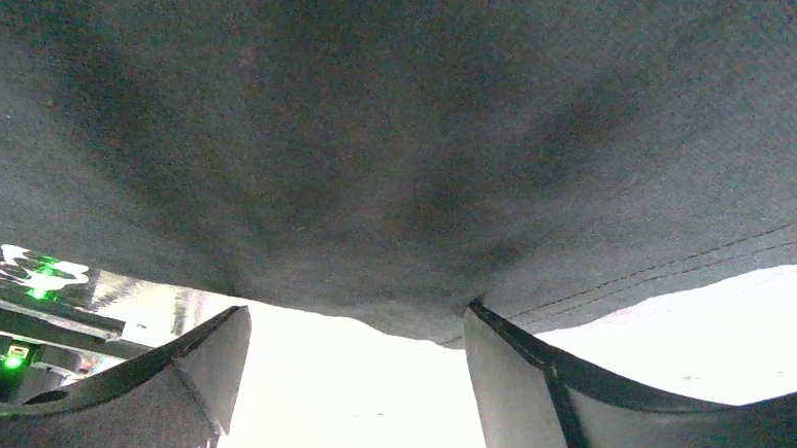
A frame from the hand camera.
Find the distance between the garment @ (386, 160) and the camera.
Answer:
From where the picture was taken, the garment is about 7.9 cm away.
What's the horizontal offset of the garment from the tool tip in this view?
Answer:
The horizontal offset in the image from the tool tip to the garment is 0.6 cm right.
